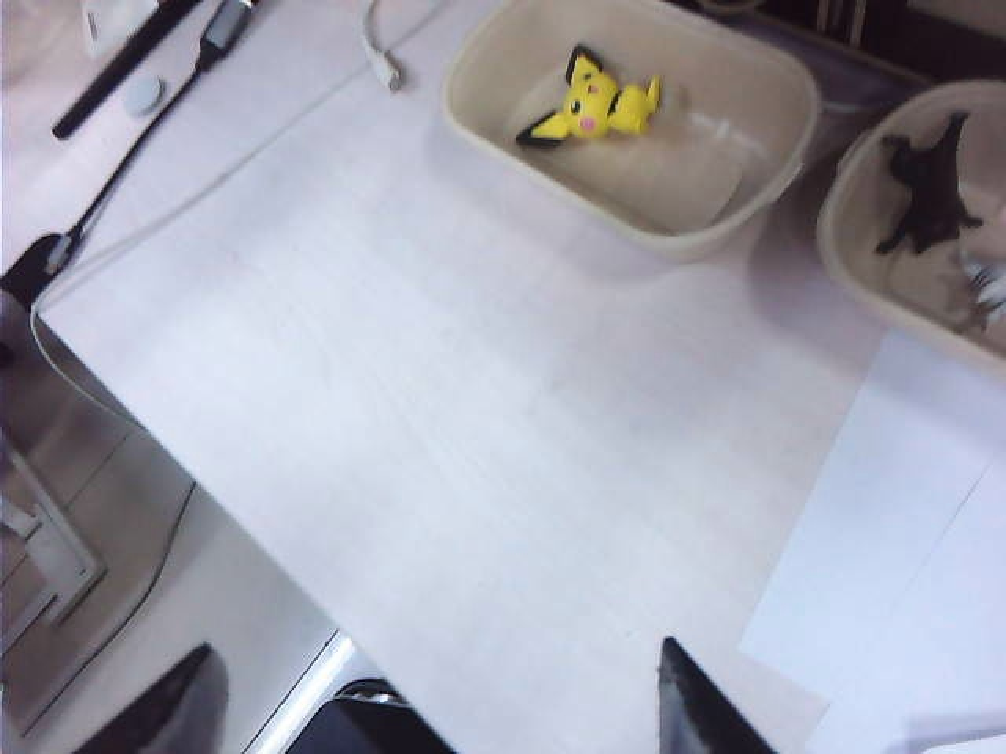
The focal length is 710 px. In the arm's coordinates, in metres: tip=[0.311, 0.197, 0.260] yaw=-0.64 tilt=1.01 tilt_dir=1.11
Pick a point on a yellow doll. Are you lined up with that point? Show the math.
Yellow doll: at (599, 109)
Going straight down, the gripper lands at: (646, 695)
Gap right in the image ~ -0.005 m
Gap up in the image ~ 0.281 m
Image right, in the arm's axes = (cos(yaw), sin(yaw)) = (cos(-0.64), sin(-0.64)) = (0.802, -0.597)
Image up, in the arm's axes = (-sin(yaw), cos(yaw)) = (0.597, 0.802)
Move = gap right * image right + gap up * image up = -0.005 * (0.802, -0.597) + 0.281 * (0.597, 0.802) = (0.164, 0.228) m
Goal = tip + move = (0.311, 0.197) + (0.164, 0.228) = (0.475, 0.425) m
Distance to move = sqrt(0.164**2 + 0.228**2) = 0.281 m
Lined up (within 0.02 m)? 0.281 >= 0.02, so no
